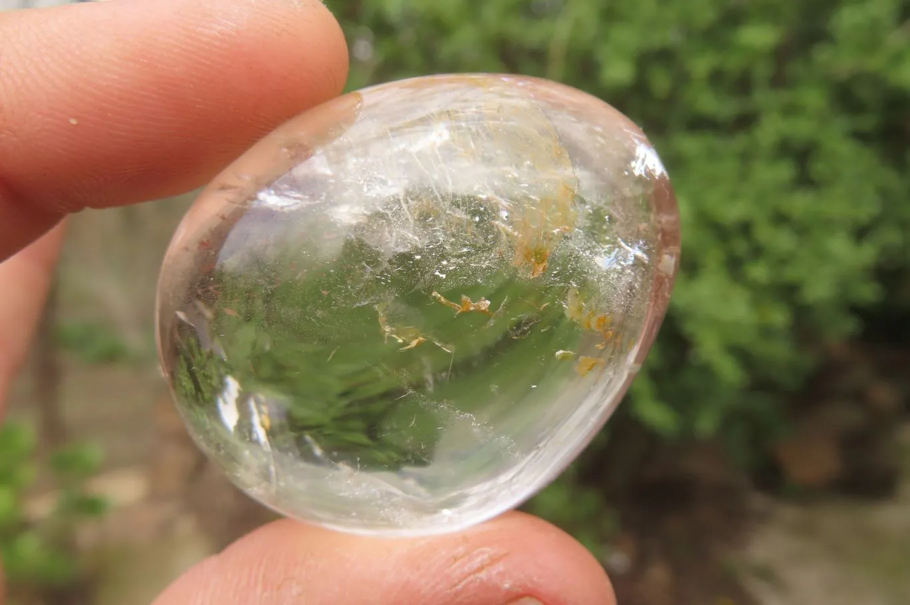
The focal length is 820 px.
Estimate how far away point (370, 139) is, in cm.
6.8
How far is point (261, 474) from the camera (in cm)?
7.1
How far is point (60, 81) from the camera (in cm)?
7.4
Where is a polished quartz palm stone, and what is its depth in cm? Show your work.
Location: (419, 301)
Edges: (187, 421), (663, 169)
Apparent span = √((663 − 187)² + (421 − 169)²) = 539 px
True span ≈ 4.4 cm
Depth = focal length × true span ÷ apparent span = 820 × 4.4 ÷ 539 = 6.7 cm
